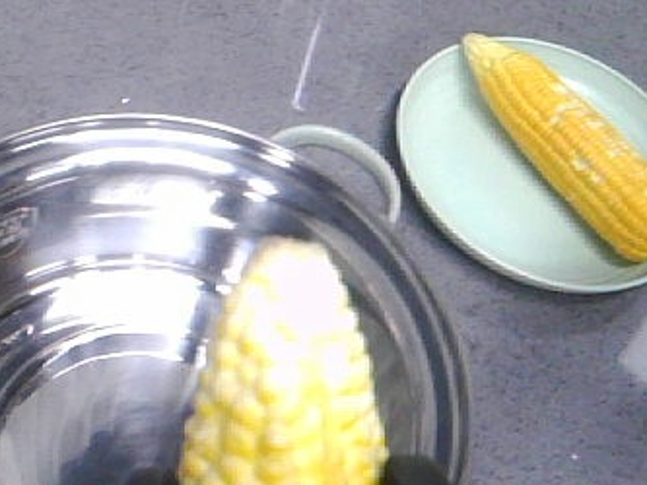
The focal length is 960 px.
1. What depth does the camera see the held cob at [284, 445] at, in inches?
5in
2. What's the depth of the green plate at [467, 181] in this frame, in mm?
577mm
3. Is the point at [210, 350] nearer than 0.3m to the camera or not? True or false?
true
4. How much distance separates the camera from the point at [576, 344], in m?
0.53m
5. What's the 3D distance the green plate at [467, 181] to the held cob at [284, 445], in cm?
47cm
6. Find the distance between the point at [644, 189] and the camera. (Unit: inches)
21in
